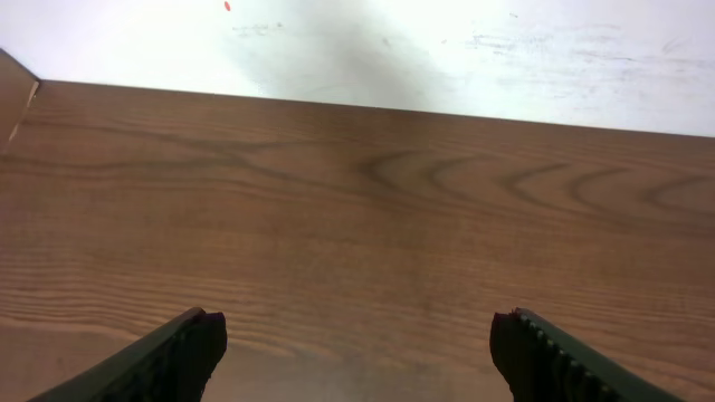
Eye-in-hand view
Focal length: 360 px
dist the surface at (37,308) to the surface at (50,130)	26.4 centimeters
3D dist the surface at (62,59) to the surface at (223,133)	25.3 centimeters
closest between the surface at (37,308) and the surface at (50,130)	the surface at (37,308)
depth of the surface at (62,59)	51.9 centimeters
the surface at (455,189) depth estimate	51.0 centimeters
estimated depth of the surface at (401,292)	46.3 centimeters
